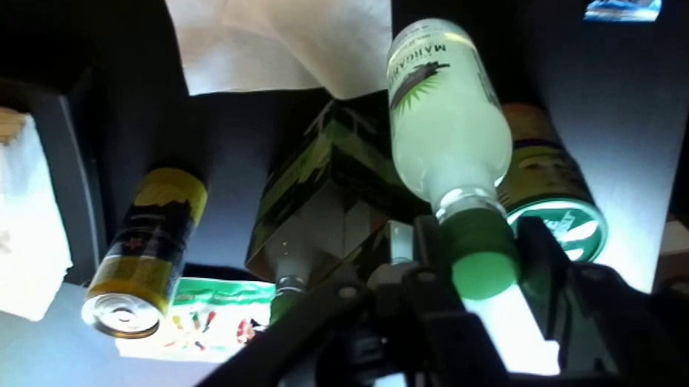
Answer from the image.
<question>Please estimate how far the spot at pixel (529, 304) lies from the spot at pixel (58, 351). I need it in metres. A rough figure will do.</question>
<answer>0.67</answer>
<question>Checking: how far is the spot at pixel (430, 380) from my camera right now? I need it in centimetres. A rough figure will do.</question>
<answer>9</answer>
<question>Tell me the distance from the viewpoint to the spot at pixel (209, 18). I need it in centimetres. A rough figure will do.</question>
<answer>40</answer>
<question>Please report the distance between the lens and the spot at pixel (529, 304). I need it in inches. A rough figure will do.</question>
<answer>6</answer>
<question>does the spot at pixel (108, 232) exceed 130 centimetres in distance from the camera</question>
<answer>no</answer>
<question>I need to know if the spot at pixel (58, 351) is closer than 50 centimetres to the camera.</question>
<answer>no</answer>
